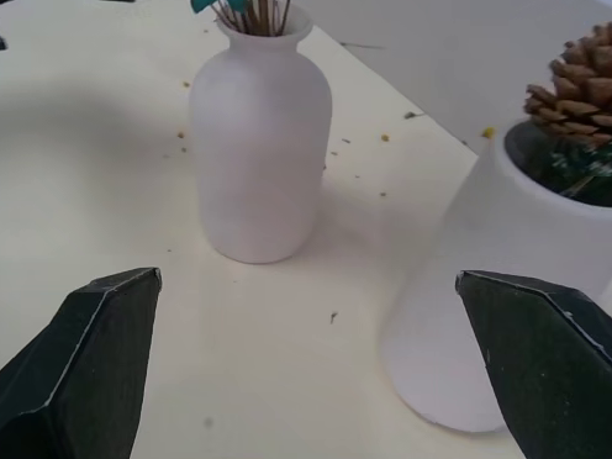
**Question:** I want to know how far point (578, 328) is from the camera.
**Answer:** In camera coordinates, point (578, 328) has a depth of 0.072 meters.

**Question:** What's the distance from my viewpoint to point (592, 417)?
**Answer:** The range from the camera to point (592, 417) is 0.068 meters.

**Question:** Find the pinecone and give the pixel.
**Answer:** (596, 63)

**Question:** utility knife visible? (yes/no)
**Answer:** No

